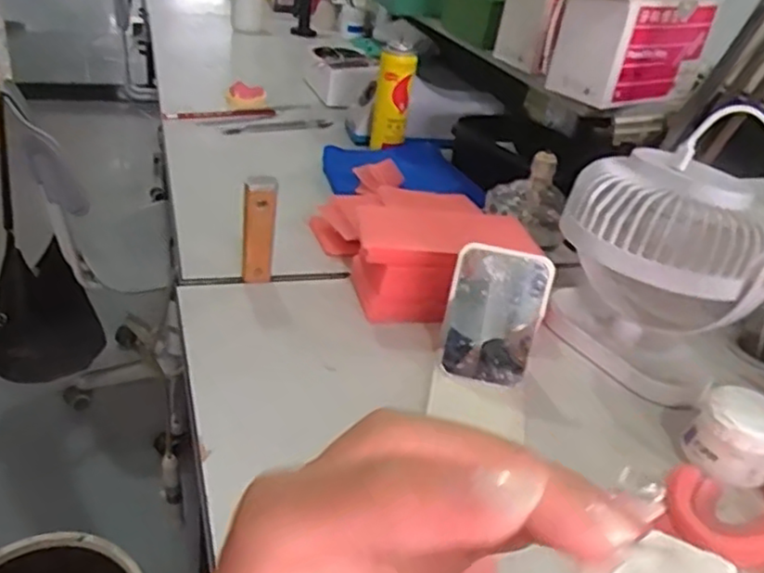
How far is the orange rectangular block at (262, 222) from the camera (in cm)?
57.8
